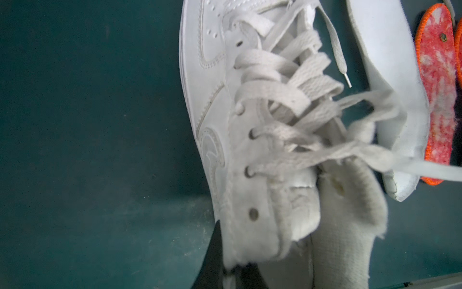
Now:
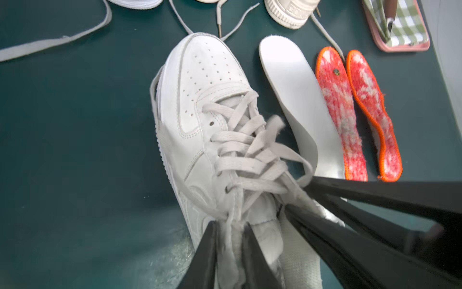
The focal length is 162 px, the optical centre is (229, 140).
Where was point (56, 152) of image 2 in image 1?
[156, 70]
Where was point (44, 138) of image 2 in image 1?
[146, 54]
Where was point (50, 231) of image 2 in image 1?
[148, 143]
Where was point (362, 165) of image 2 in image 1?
[448, 152]
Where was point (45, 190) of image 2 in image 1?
[146, 105]
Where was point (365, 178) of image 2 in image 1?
[447, 168]
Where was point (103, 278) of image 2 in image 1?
[187, 196]
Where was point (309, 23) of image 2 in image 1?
out of view
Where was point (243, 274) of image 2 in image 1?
moved
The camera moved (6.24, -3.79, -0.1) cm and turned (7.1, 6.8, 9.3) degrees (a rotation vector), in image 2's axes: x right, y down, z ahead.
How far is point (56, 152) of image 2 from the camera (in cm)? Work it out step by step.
Match in image 1: (156, 70)
Lens distortion: small
With the camera's turn undone = (156, 70) rotated by (-7.1, -6.8, -9.3) degrees = (126, 103)
Disparity in x = 126 - 56 = 70 px
Pixels from centre = 126 - 229 = -103 px
Depth = (focal length * move right - pixels from centre * move ahead) / disparity = (162 * 6.24 - (-103) * (-0.1)) / 70 = (1010.88 - 10.3) / 70 = 1000.58 / 70 = 14.3 cm
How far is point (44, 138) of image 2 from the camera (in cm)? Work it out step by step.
Match in image 1: (146, 54)
Lens distortion: small, but non-square pixels can throw off triangulation
Estimated depth ≈ 14.1 cm
